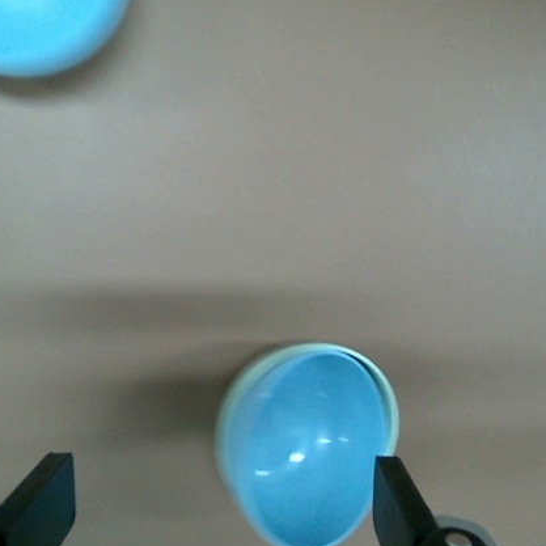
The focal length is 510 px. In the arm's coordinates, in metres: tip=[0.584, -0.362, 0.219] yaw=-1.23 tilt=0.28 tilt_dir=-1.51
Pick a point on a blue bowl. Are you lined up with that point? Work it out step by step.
Blue bowl: pixel (8, 15)
Where the gripper would land: (162, 314)
Offset right in the picture ≈ -0.087 m
Offset up in the picture ≈ 0.201 m
Picture right, in the arm's axes = (cos(yaw), sin(yaw)) = (cos(-1.23), sin(-1.23)) = (0.334, -0.942)
Picture up, in the arm's axes = (-sin(yaw), cos(yaw)) = (0.942, 0.334)
Move = offset right * picture right + offset up * picture up = -0.087 * (0.334, -0.942) + 0.201 * (0.942, 0.334) = (0.160, 0.149) m
New position = tip + move = (0.584, -0.362) + (0.160, 0.149) = (0.744, -0.213) m
Length of the move = sqrt(0.160^2 + 0.149^2) = 0.219 m
Lined up (within 0.02 m)? 0.219 >= 0.02, so no
